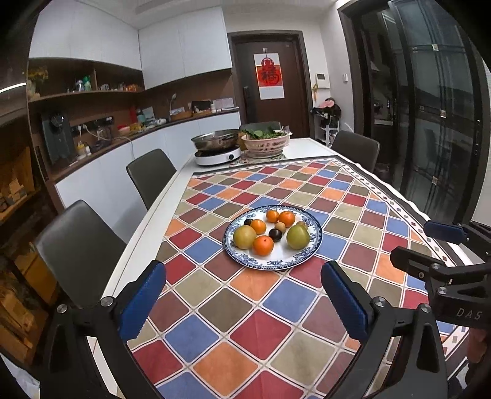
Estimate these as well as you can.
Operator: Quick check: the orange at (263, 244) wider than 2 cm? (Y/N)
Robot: Y.
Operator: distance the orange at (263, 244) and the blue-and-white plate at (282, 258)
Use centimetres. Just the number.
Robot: 4.7
